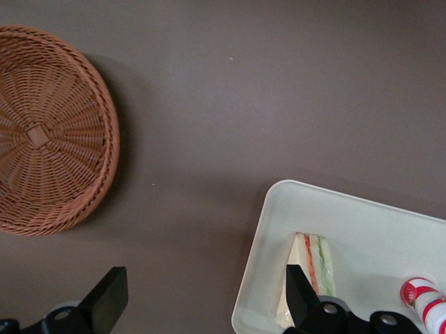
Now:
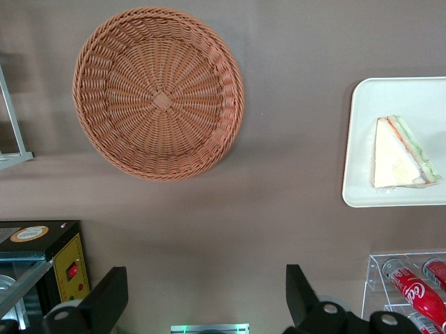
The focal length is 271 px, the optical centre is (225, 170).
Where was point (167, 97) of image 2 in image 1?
[44, 133]
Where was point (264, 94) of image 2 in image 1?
[160, 161]
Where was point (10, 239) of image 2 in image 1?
out of view
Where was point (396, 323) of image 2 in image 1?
on the gripper
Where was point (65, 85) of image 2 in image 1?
out of view
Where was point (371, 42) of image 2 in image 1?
[302, 137]
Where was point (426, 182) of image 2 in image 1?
out of view
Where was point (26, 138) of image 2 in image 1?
out of view
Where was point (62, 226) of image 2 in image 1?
out of view
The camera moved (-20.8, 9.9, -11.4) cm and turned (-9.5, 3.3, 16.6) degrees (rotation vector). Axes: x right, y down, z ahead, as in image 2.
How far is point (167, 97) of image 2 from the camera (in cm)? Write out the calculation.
Match in image 1: (44, 133)
Lens distortion: small
With the camera's turn undone = (44, 133) rotated by (9.5, -3.3, -16.6) degrees = (7, 144)
Parallax in x = 7 − 167 = -160 px
Pixels from centre = 7 − 225 = -218 px
Depth = (focal length × move right − pixels from centre × move ahead) ÷ parallax = (271 × (-20.8) − (-218) × (-11.4)) ÷ (-160) = (-5636.8 − 2485.2) ÷ (-160) = -8122 ÷ (-160) = 50.8 cm
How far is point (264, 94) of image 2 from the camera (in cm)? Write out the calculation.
Match in image 1: (160, 161)
Lens distortion: small
With the camera's turn undone = (160, 161) rotated by (9.5, -3.3, -16.6) degrees = (136, 138)
Parallax in x = 136 − 264 = -128 px
Pixels from centre = 136 − 225 = -89 px
Depth = (focal length × move right − pixels from centre × move ahead) ÷ parallax = (271 × (-20.8) − (-89) × (-11.4)) ÷ (-128) = (-5636.8 − 1014.6) ÷ (-128) = -6651.4 ÷ (-128) = 52.0 cm
